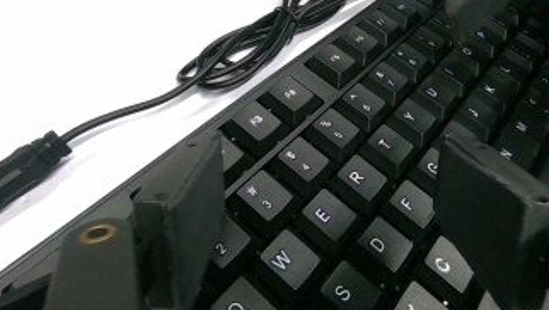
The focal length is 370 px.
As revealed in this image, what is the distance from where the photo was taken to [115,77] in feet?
0.551

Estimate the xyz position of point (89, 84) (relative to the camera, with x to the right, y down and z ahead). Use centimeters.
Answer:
(-8.0, -3.1, 16.5)

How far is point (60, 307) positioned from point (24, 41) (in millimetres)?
167

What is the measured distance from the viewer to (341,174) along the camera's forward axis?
12.7 centimetres

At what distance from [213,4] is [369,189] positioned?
14.0cm

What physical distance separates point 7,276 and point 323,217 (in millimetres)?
85

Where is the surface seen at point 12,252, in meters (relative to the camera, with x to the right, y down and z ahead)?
(-0.083, 0.031, 0.125)

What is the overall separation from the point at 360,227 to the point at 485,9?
11.1 cm

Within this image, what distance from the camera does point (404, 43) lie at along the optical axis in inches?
6.55

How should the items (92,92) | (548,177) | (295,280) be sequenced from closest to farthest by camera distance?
(295,280) → (548,177) → (92,92)

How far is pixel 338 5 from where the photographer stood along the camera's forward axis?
207 mm

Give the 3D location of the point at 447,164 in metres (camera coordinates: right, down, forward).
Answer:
(0.041, 0.002, 0.085)

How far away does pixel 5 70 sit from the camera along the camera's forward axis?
0.539 ft

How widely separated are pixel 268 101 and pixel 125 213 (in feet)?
0.210

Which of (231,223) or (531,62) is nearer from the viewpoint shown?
(231,223)

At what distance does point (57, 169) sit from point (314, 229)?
98 millimetres

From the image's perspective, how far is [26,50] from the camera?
172mm

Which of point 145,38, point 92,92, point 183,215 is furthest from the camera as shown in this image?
point 145,38

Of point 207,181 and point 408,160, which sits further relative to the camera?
point 408,160

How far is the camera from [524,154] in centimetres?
14.1

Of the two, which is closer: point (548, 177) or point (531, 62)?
point (548, 177)

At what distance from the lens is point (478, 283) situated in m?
0.116

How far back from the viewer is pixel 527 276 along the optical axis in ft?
0.213
